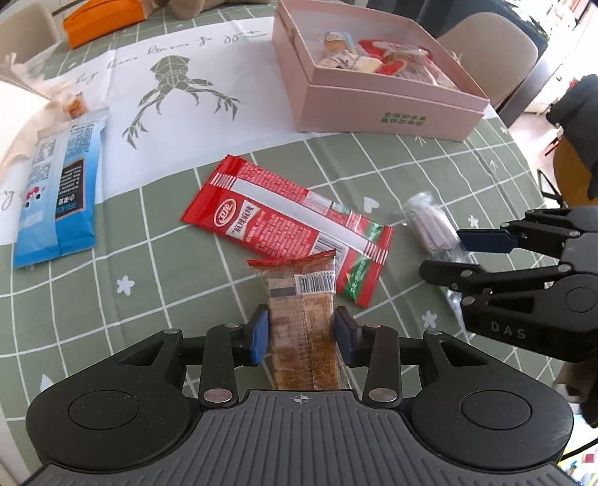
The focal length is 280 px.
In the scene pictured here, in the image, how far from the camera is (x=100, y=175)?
0.628 ft

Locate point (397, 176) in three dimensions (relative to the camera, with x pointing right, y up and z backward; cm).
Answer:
(8.7, 6.3, -23.2)

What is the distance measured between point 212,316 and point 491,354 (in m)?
0.220

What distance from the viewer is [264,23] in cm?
32.9

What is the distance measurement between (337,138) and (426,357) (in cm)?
20.8

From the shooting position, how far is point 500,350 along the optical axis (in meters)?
0.181

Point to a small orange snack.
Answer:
(76, 104)

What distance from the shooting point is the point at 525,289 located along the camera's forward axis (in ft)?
0.351

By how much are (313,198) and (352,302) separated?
78 mm

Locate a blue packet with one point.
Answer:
(60,194)

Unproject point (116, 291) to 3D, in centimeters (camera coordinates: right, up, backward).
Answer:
(-12.5, -3.1, -16.0)

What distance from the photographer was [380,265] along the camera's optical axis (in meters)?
0.191

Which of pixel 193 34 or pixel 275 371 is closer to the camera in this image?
pixel 275 371

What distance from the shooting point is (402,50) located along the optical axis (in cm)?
24.2

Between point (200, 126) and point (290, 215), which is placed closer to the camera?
point (290, 215)

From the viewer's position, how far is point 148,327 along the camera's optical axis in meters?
0.156

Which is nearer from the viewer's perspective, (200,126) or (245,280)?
(245,280)

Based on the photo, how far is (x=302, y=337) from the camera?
139mm

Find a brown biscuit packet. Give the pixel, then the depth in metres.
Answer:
(299, 299), 0.145 metres

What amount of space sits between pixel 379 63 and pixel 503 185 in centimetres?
20.0

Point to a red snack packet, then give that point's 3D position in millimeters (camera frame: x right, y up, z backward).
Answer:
[283, 217], at (-10, 20, -190)
